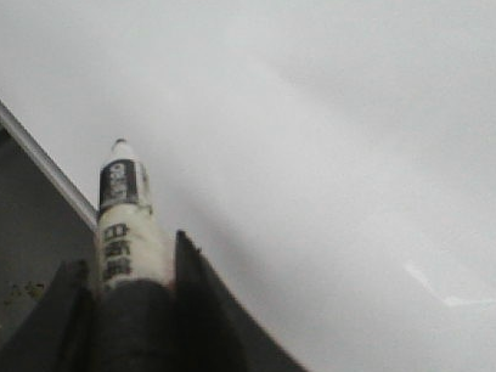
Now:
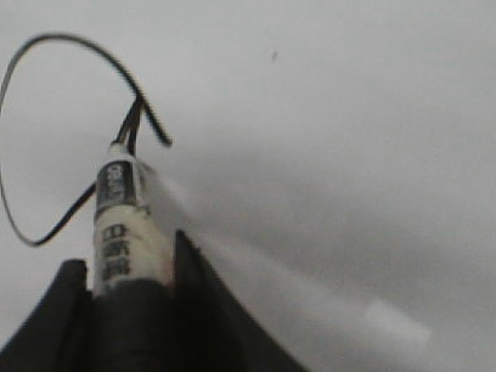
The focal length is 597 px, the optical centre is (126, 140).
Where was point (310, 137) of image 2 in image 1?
out of view
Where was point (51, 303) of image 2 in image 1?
on the gripper
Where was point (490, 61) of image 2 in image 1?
out of view
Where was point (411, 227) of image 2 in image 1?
out of view
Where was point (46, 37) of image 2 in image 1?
out of view
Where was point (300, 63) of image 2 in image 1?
out of view
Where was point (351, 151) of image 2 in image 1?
out of view
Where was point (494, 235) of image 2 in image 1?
out of view
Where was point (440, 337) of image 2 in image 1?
out of view
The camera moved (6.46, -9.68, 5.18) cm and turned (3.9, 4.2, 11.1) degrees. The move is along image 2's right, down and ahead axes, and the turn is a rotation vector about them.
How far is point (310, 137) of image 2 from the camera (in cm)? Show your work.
In image 1: out of view, so can't triangulate
Depth ≈ 15.4 cm
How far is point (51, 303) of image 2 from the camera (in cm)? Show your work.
In image 1: it moves with the camera, so can't triangulate
Depth ≈ 9.3 cm
